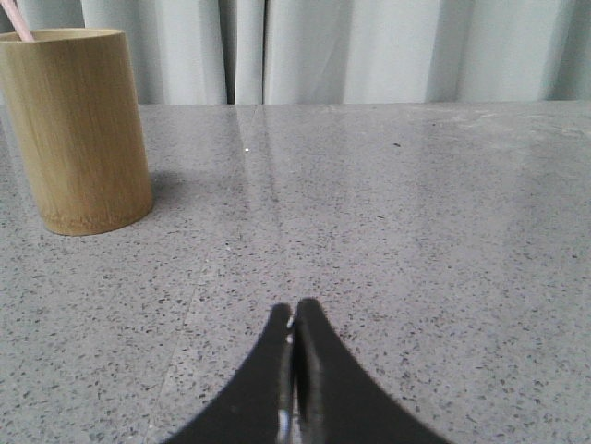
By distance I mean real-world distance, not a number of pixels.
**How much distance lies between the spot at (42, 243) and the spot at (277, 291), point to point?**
Approximately 168 mm.

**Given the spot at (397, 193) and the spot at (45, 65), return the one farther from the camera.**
The spot at (397, 193).

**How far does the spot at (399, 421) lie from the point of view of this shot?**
Approximately 65 mm.

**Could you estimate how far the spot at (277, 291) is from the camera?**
Approximately 259 mm.

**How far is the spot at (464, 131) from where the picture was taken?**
Approximately 532 mm.

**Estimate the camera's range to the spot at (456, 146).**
Approximately 489 mm.

